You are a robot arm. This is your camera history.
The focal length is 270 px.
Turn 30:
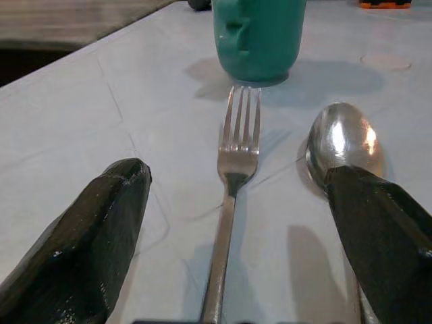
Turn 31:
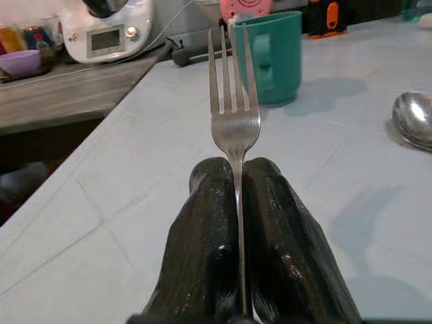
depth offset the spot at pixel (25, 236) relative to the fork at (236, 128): 9 centimetres
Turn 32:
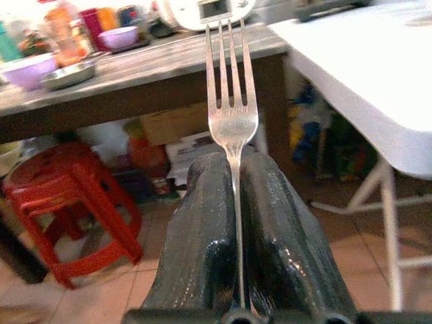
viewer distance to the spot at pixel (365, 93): 28 centimetres
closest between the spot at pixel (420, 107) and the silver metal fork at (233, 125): the silver metal fork at (233, 125)
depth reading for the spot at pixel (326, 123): 94 centimetres
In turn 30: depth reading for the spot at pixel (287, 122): 19 centimetres
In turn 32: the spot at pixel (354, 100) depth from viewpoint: 29 centimetres
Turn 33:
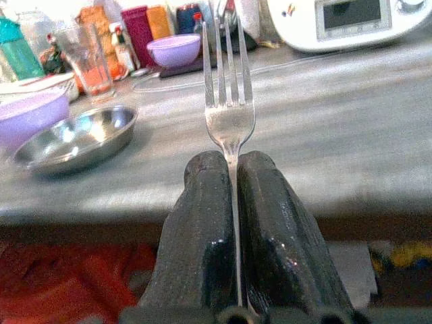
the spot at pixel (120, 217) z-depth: 23 centimetres
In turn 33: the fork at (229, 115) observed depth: 12 centimetres
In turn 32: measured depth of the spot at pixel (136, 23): 108 centimetres
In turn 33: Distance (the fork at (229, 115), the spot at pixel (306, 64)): 39 centimetres
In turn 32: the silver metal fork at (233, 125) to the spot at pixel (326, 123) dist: 91 centimetres
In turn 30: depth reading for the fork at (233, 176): 15 centimetres
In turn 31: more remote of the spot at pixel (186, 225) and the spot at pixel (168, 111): the spot at pixel (168, 111)
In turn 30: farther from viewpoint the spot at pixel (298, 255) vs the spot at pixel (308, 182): the spot at pixel (308, 182)
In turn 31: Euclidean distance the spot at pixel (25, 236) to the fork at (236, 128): 19 centimetres
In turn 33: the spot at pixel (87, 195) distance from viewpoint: 25 centimetres
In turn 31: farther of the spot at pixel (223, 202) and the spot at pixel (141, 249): the spot at pixel (141, 249)
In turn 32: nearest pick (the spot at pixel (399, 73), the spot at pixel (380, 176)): the spot at pixel (399, 73)
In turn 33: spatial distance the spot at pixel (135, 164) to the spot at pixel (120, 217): 7 centimetres
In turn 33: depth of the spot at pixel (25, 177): 31 centimetres
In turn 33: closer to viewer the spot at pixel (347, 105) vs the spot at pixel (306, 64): the spot at pixel (347, 105)
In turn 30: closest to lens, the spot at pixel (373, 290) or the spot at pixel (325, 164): the spot at pixel (373, 290)
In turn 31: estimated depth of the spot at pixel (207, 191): 7 centimetres
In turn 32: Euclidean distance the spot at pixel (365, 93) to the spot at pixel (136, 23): 104 centimetres
